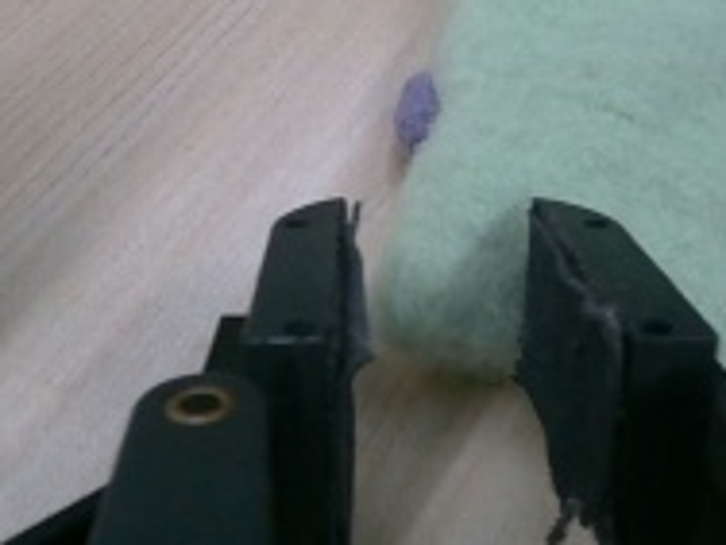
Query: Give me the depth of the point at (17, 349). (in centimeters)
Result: 11.9 cm.
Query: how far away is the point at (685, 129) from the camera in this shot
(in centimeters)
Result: 11.9 cm.
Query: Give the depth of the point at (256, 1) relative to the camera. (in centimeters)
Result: 14.8 cm.
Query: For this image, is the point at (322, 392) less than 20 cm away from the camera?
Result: Yes.
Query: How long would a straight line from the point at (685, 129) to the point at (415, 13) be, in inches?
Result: 2.2 in.
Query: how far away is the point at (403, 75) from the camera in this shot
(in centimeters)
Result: 14.4 cm.
